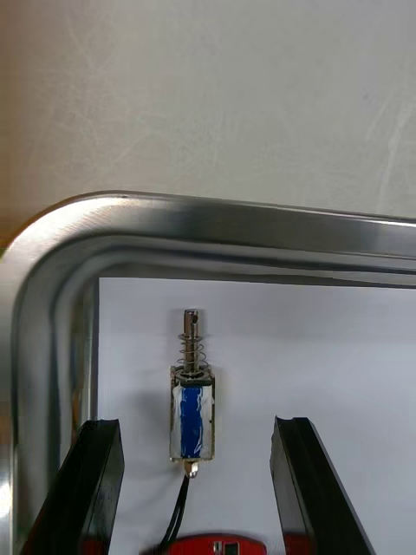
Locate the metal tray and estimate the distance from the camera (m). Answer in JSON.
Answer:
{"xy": [217, 212], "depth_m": 0.094}

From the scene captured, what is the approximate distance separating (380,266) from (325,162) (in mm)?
44

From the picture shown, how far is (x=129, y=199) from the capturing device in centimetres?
9.1

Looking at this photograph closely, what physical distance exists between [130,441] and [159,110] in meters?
0.12

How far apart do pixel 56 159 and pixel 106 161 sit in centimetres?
1.7

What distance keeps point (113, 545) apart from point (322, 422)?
99 mm

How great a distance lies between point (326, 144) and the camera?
4.97 inches

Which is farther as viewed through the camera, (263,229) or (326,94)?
(326,94)

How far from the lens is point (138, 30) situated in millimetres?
113

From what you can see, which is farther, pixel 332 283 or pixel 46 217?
pixel 332 283

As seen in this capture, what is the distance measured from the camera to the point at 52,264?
9.6 centimetres

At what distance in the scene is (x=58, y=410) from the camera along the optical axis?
117mm

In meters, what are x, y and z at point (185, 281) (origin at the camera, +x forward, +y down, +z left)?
(0.124, 0.004, 0.005)

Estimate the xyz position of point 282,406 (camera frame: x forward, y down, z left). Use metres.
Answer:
(0.137, 0.055, -0.033)

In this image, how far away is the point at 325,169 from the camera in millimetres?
127

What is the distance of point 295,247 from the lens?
0.10m

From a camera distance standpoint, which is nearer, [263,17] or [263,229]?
[263,229]

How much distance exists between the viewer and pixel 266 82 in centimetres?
12.1
